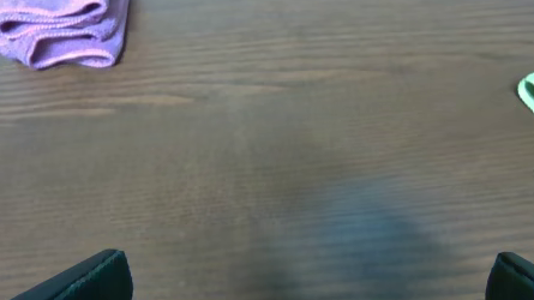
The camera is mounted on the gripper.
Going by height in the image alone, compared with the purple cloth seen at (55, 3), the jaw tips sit lower.
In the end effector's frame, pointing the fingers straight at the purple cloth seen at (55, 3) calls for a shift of 215mm left and 27mm up.
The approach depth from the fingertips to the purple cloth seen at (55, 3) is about 277mm.
